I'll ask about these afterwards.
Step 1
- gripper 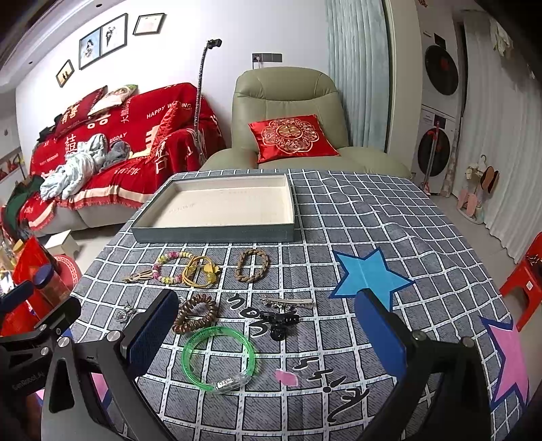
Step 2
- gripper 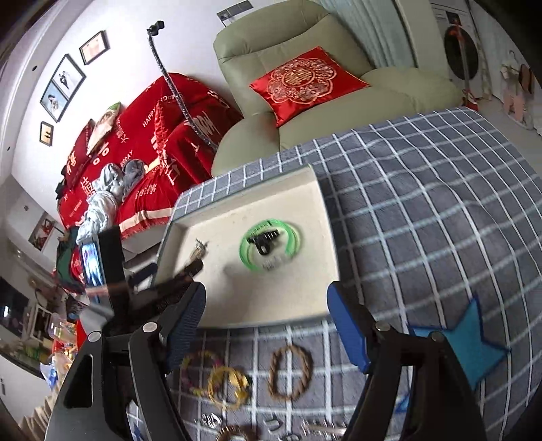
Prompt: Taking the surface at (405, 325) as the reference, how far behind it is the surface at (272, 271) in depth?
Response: ~10.4 cm

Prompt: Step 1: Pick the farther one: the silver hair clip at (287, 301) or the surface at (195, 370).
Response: the silver hair clip at (287, 301)

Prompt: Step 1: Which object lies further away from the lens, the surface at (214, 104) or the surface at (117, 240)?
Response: the surface at (214, 104)

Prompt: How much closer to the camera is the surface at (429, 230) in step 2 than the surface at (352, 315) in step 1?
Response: 3.6 cm

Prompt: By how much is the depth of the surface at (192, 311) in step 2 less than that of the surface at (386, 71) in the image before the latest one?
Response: 70.4 cm

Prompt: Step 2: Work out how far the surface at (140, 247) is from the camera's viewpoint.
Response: ~128.2 cm

